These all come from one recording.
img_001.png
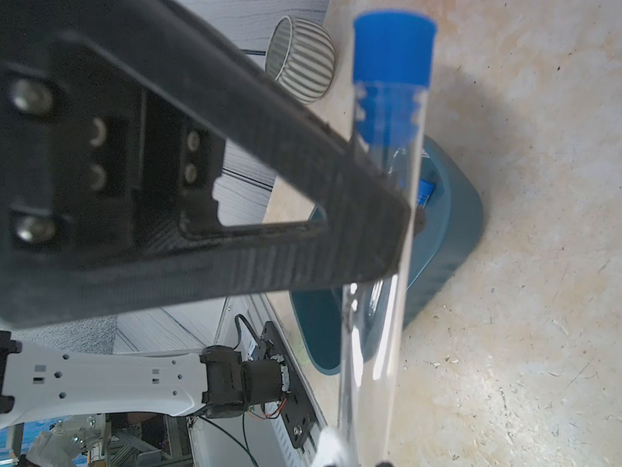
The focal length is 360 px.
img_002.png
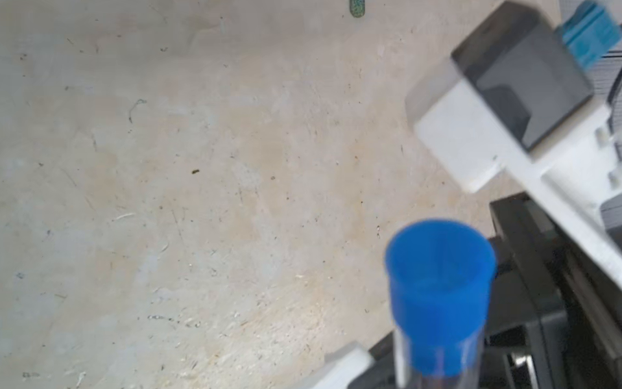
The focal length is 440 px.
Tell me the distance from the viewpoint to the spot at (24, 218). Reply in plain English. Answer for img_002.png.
The depth of the spot at (24, 218) is 310 mm.
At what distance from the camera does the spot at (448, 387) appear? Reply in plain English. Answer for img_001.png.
The spot at (448, 387) lies at roughly 301 mm from the camera.
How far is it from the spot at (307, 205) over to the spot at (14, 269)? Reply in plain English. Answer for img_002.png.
Taking depth into account, the spot at (307, 205) and the spot at (14, 269) are 188 mm apart.
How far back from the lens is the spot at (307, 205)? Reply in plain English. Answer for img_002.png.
From the lens, the spot at (307, 205) is about 391 mm away.
